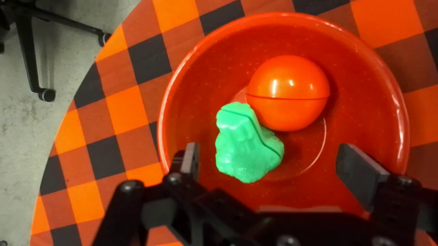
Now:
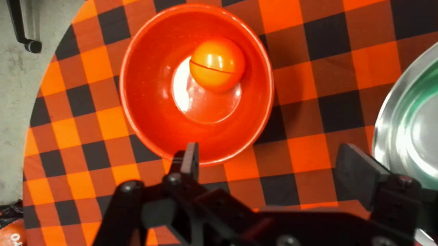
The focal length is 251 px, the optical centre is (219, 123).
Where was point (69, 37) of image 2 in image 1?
[92, 78]
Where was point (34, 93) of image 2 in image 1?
[47, 143]
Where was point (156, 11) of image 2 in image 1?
[205, 35]
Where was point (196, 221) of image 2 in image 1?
on the gripper
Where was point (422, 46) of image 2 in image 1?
out of view
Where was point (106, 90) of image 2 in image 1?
[139, 142]
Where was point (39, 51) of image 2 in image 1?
[52, 99]
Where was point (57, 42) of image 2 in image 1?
[72, 89]
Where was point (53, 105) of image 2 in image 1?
[70, 165]
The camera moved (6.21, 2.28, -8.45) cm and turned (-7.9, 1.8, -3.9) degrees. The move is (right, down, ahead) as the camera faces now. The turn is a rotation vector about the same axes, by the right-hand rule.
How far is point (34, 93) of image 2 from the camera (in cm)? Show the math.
Same point in image 1: (47, 143)
Lens distortion: small
Without the rotation = (47, 143) rotated by (7.9, -1.8, 3.9) degrees = (35, 96)
Parallax in y = 96 - 93 = 3 px, too small to triangulate
Estimated depth ≈ 124.5 cm
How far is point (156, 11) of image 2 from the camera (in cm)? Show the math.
Same point in image 1: (205, 35)
Lens distortion: small
Without the rotation = (205, 35) rotated by (7.9, -1.8, 3.9) degrees = (204, -7)
Parallax in x = 204 - 156 = 48 px
Pixels from centre = 204 - 219 = -15 px
Depth = (focal length × move right - pixels from centre × move ahead) / parallax = (251 × 6.21 - (-15) × (-8.45)) / 48 = (1558.71 - 126.75) / 48 = 1431.96 / 48 = 29.8 cm
